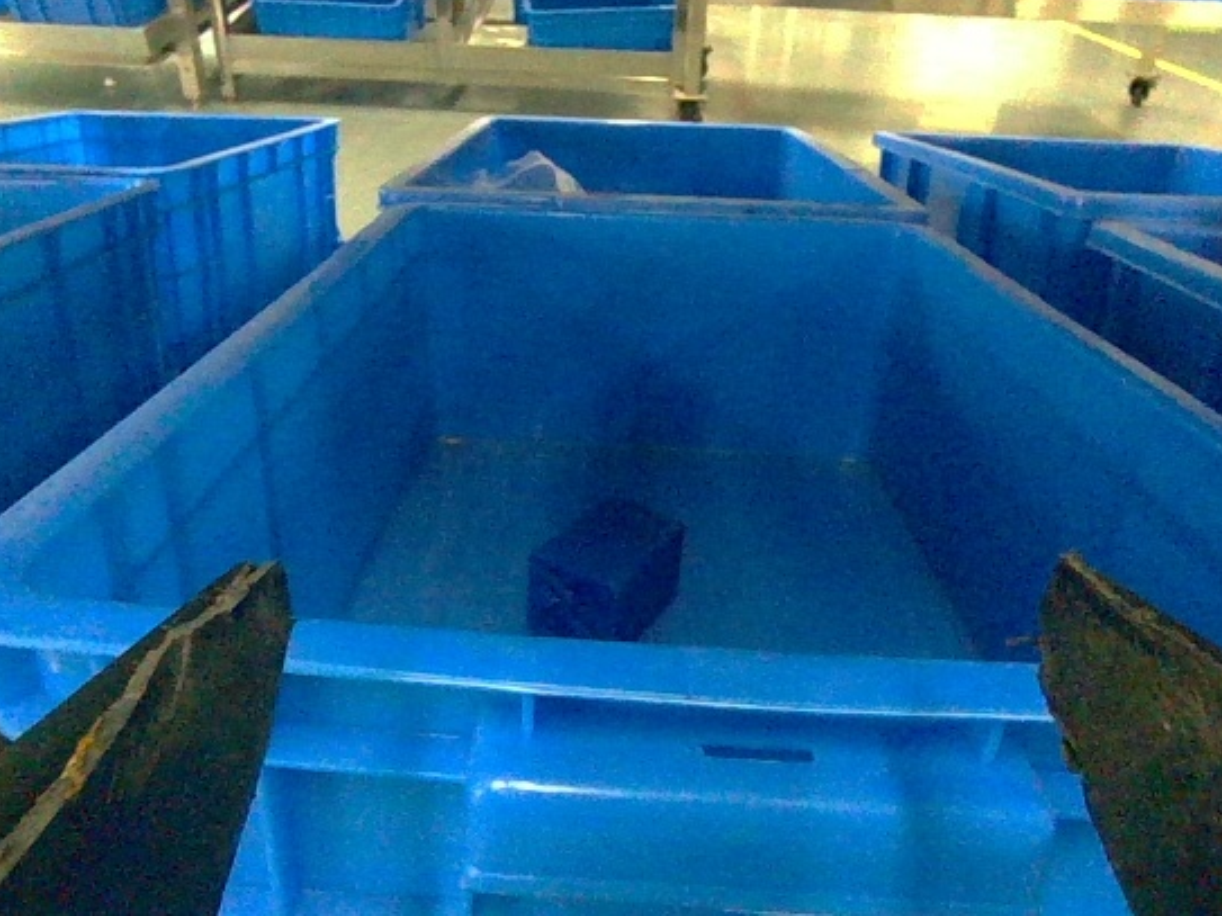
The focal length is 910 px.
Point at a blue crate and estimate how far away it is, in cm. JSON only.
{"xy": [784, 174], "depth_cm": 94.7}
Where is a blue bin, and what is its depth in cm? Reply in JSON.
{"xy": [860, 419], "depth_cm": 56.9}
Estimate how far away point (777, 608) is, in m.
0.446
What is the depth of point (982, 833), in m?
0.158
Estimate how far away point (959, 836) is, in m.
0.160
